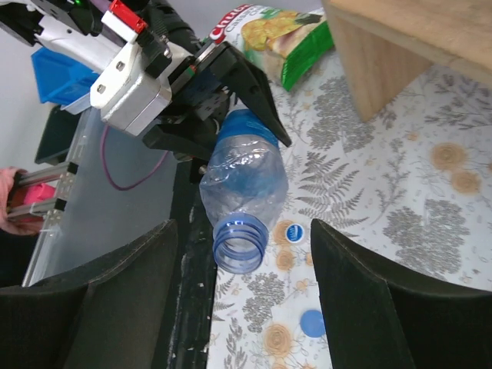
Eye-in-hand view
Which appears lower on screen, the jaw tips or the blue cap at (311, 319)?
the blue cap at (311, 319)
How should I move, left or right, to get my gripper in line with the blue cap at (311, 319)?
right
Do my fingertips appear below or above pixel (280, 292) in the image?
above
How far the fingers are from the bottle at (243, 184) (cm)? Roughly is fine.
6
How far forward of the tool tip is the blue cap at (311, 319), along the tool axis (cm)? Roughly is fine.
4
